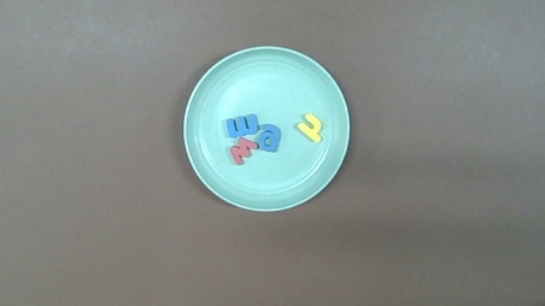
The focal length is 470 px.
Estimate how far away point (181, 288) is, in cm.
62.8
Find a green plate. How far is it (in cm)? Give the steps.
Location: (263, 183)
Edges: (183, 128), (350, 128)
Size in pixels = 350 − 183 = 167 px
Physical size ≈ 20.0 cm
Depth = focal length × physical size / size in pixels = 470 × 20.0 / 167 = 56.3 cm
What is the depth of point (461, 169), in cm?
59.5
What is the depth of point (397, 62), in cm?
57.1
